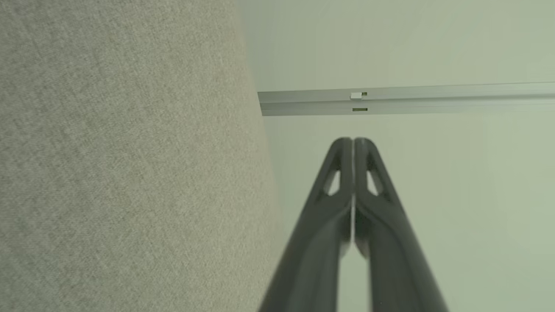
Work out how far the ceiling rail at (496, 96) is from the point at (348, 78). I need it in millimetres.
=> ~316 millimetres.
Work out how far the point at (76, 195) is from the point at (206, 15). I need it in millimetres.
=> ~187 millimetres.
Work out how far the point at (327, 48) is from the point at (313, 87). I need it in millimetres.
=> ~99 millimetres.
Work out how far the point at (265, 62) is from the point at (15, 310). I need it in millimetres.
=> ~670 millimetres.
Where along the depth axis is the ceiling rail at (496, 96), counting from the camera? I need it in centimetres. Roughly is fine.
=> ~68 centimetres.
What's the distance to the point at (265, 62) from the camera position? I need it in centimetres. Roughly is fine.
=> ~78 centimetres.
